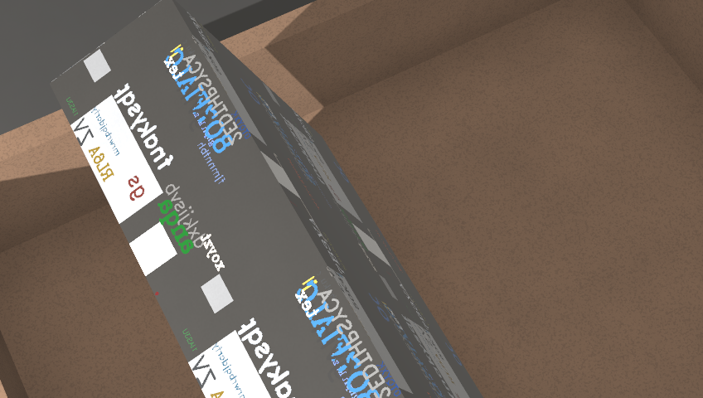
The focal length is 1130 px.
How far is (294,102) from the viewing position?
1.901 feet

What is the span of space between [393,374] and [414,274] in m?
0.199

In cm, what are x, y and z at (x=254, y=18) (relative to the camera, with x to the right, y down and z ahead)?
(-5.4, -10.0, 63.0)

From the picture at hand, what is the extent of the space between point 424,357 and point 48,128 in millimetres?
204

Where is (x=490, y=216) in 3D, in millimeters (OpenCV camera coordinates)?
(69, 9, 566)

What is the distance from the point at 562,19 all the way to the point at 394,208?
15.2cm

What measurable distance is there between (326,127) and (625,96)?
0.524 feet

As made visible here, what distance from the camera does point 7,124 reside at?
1.957ft

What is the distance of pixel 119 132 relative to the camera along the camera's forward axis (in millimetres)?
411

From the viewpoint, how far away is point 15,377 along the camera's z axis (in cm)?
50.6

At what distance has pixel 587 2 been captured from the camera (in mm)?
630

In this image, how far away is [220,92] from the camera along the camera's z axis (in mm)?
401

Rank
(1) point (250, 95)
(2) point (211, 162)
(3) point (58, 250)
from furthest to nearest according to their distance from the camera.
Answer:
(3) point (58, 250) > (1) point (250, 95) > (2) point (211, 162)

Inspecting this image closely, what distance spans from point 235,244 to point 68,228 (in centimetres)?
20.8

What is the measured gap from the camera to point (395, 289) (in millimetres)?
467

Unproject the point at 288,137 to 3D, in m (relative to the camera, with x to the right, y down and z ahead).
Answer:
(-0.026, -0.025, 0.465)

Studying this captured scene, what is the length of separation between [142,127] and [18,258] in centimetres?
18.0

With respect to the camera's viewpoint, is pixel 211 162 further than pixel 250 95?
No

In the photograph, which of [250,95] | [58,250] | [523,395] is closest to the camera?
[250,95]

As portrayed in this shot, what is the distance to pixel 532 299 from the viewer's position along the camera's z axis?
545 mm

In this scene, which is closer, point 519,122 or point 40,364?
point 40,364

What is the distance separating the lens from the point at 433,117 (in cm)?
59.4

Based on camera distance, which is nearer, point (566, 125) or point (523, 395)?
point (523, 395)
